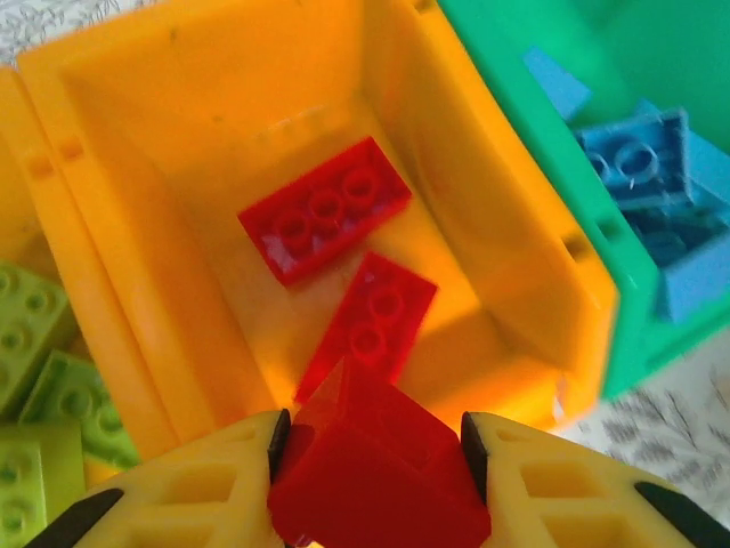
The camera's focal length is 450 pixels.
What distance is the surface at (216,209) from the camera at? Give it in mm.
The camera is 198 mm from the surface at (216,209).
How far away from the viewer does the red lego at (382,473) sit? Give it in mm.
Around 70 mm.
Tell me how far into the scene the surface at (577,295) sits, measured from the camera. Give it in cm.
Close to 12.5 cm.
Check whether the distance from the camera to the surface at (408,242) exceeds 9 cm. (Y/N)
Y
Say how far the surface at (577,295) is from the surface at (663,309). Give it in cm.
4.0 cm or so.
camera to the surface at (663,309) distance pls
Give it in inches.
The surface at (663,309) sits about 5.6 in away.
